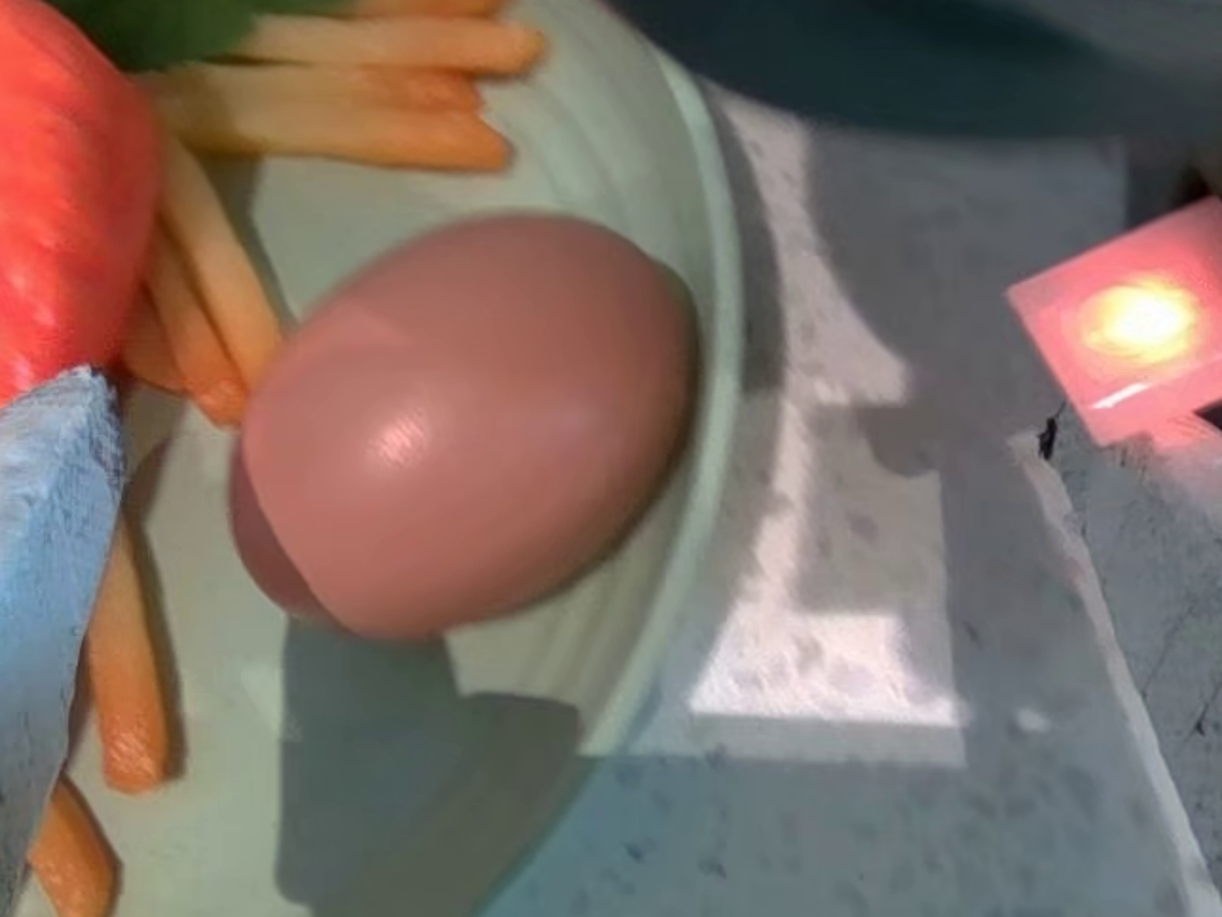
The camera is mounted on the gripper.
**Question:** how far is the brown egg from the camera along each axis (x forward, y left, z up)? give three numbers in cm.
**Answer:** (13.9, 0.3, 0.4)

